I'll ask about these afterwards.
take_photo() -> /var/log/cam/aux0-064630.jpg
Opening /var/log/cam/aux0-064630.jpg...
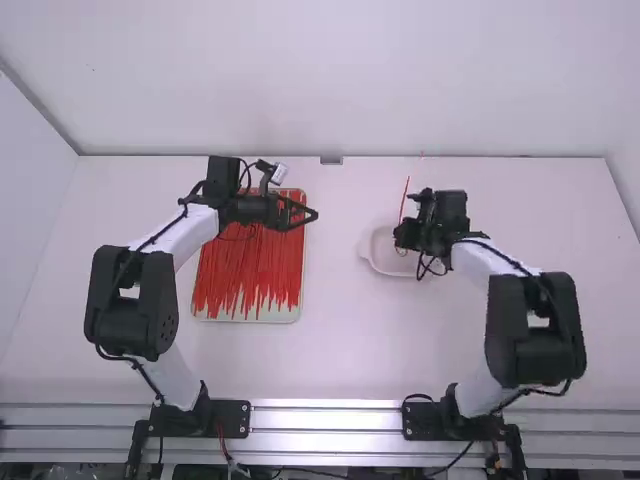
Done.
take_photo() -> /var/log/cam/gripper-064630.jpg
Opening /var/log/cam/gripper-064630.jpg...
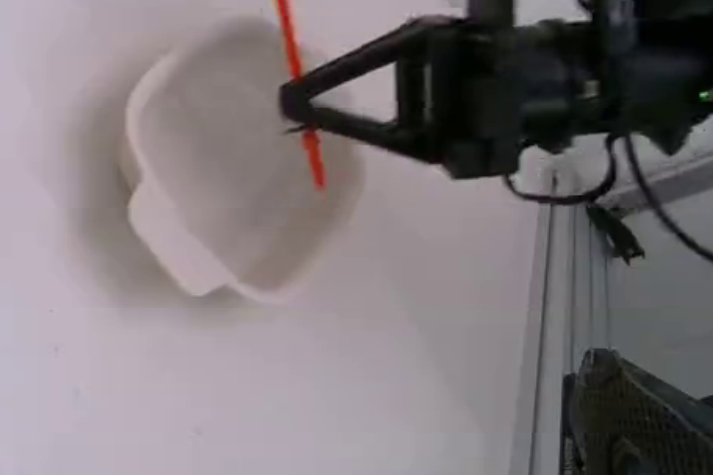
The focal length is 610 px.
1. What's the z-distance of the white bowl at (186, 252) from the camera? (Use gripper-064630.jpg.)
285 mm
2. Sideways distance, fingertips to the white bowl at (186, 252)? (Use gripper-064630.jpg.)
42 mm left
